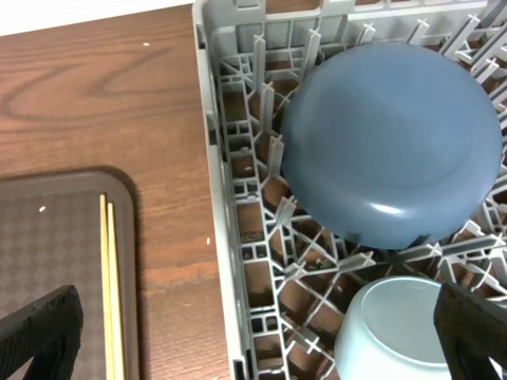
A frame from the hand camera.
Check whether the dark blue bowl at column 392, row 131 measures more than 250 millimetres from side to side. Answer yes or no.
no
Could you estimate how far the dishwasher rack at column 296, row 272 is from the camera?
Depth: 328 millimetres.
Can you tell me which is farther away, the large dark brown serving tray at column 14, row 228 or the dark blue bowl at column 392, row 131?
My answer is the large dark brown serving tray.
